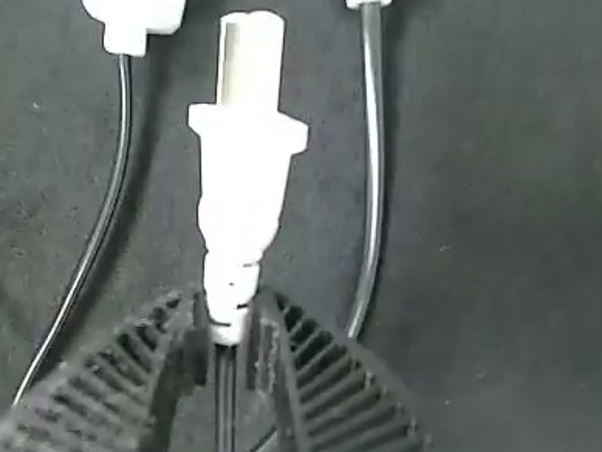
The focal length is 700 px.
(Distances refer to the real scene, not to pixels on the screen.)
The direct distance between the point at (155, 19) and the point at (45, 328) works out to 93mm.
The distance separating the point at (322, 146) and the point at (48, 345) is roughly 96mm.
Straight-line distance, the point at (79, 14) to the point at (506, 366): 149mm.
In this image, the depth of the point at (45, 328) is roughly 200mm.
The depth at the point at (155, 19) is 176mm.
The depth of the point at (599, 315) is 187mm.
